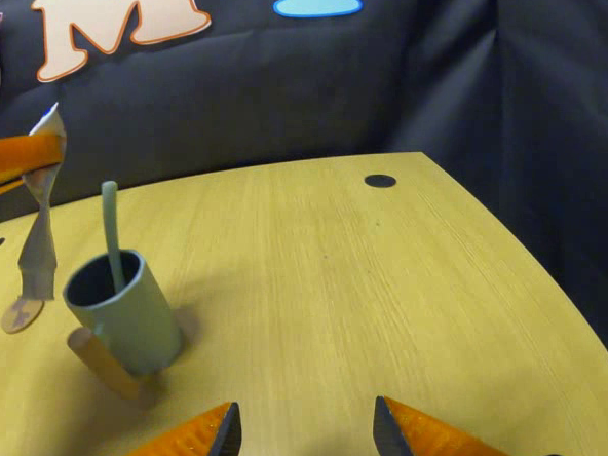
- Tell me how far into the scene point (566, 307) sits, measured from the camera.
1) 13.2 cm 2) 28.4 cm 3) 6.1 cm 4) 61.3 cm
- 2
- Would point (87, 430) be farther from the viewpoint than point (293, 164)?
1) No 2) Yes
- 1
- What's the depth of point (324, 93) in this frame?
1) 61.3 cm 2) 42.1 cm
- 1
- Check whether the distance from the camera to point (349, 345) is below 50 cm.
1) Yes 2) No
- 1
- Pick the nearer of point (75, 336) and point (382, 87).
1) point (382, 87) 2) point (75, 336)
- 2
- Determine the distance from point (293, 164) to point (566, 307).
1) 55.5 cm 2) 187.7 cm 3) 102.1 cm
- 1
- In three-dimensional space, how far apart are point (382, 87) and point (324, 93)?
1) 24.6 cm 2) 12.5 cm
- 2
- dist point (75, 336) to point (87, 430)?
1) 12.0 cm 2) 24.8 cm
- 1
